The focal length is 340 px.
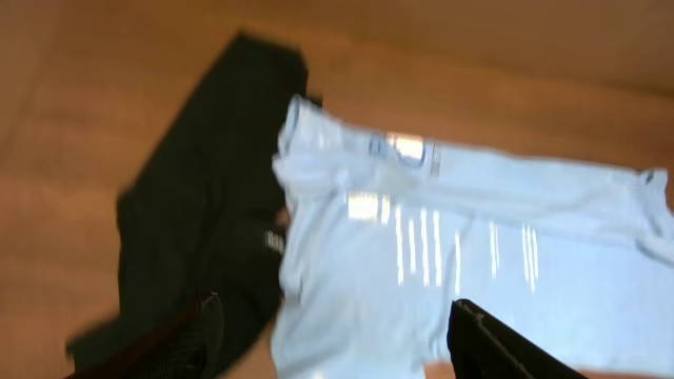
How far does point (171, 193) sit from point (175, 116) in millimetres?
138

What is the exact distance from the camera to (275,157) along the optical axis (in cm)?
54.3

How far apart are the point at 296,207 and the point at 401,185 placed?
0.17 metres

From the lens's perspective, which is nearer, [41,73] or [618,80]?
[41,73]

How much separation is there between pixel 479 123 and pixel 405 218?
0.22 metres

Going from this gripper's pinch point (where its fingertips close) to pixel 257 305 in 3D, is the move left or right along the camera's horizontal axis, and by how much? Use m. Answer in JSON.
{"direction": "left", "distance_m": 0.111}

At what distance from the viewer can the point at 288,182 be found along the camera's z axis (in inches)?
20.94

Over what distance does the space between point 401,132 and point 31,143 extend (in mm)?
591

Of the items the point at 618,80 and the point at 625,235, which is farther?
the point at 618,80

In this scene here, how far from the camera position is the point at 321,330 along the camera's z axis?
0.49 m

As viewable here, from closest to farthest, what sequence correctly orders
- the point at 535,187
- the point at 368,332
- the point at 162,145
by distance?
1. the point at 368,332
2. the point at 162,145
3. the point at 535,187

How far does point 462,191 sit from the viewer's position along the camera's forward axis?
56.6 centimetres

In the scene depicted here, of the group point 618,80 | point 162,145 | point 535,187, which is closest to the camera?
point 162,145

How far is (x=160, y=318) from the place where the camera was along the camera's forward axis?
0.45m

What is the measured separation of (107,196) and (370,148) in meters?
0.41

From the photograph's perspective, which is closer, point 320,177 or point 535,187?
point 320,177

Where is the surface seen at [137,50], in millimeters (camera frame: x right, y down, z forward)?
(-349, -244, 589)

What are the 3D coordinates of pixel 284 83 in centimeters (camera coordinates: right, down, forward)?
(-9.1, -18.1, 58.1)

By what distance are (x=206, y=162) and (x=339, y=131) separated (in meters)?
0.22

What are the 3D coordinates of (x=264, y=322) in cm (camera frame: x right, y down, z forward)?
(-10.2, 18.4, 47.5)

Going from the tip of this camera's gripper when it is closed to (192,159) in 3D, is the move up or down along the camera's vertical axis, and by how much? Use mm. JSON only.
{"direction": "up", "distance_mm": 81}

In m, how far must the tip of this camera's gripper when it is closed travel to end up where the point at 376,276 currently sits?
0.43

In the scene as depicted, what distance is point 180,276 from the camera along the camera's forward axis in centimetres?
46.7

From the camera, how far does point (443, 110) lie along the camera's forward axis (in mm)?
606

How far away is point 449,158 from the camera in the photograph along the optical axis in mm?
580

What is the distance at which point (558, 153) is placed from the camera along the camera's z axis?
1.970 ft

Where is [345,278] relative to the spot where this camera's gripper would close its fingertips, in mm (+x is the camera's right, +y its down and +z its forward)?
(12, 98, 416)
